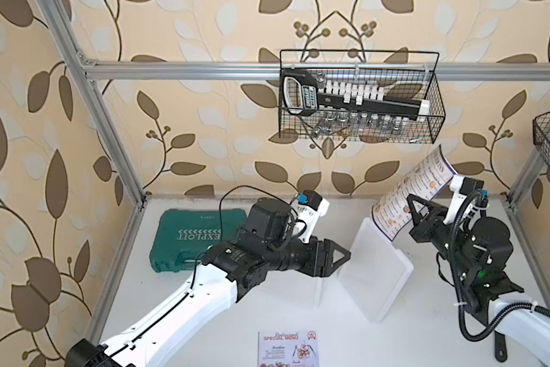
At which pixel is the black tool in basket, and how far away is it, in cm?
(301, 95), 86.9 cm
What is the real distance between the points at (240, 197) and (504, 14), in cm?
81.8
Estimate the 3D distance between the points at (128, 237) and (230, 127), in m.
0.465
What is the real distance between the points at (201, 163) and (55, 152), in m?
0.393
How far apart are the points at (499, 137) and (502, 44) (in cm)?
27.0
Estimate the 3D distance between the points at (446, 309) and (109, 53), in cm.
101.3
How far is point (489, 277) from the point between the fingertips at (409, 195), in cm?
22.3
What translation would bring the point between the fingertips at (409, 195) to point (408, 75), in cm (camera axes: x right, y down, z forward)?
3.2, -29.3, 12.2
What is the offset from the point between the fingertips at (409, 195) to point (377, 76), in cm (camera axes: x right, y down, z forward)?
-4.1, -29.3, 12.7
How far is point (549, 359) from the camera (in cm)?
52.2
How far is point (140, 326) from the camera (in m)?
0.475
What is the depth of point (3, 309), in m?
0.721
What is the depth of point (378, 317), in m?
0.934
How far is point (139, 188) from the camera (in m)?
1.233
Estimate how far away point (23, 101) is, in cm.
77.7
